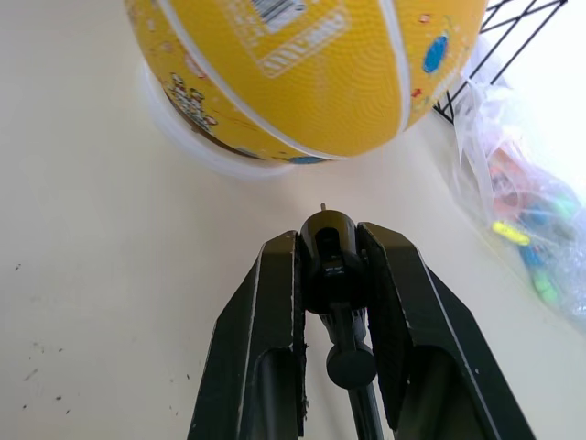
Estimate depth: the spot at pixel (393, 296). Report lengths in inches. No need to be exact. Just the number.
3
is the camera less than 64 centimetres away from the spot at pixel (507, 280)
Yep
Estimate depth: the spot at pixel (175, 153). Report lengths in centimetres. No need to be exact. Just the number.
20
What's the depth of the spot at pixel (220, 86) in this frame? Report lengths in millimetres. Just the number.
126
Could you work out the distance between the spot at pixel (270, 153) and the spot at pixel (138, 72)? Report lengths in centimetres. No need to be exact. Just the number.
11
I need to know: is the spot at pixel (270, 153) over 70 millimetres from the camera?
Yep
